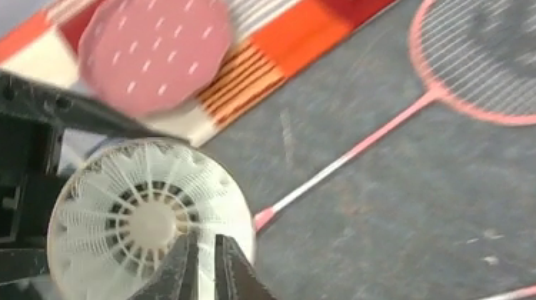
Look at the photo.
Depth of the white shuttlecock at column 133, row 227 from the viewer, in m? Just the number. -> 0.18
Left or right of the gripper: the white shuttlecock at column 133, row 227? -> left
